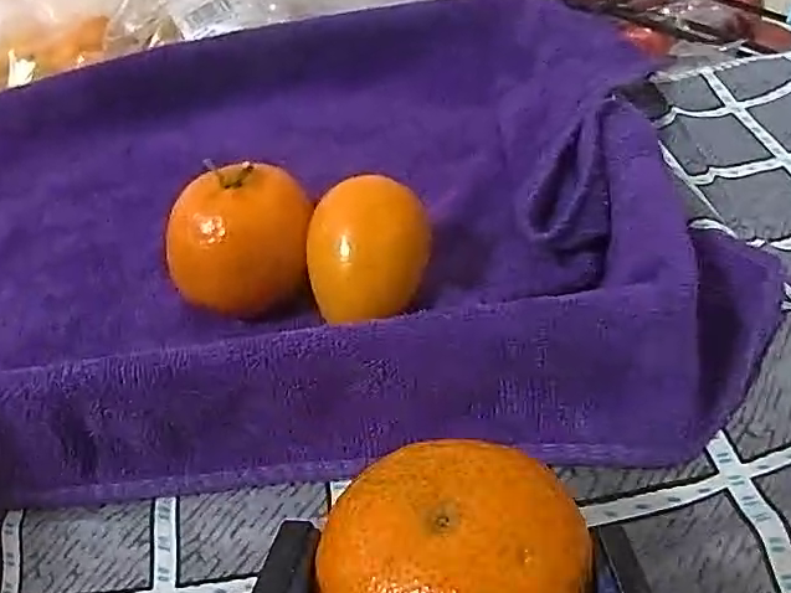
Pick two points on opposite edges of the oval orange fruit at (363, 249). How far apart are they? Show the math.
Physical size ~ 3.1 cm
Endpoints: (306, 249), (431, 249)
Size in the image = 431 - 306 = 125 px
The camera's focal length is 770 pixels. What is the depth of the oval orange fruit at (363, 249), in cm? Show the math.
Depth = focal length * physical size / size in the image = 770 * 3.1 / 125 = 19.1 cm
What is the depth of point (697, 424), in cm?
15.9
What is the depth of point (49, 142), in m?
0.30
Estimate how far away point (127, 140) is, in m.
0.30
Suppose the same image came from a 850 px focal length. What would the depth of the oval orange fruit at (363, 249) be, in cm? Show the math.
Depth = focal length * physical size / size in the image = 850 * 3.1 / 125 = 21.1 cm
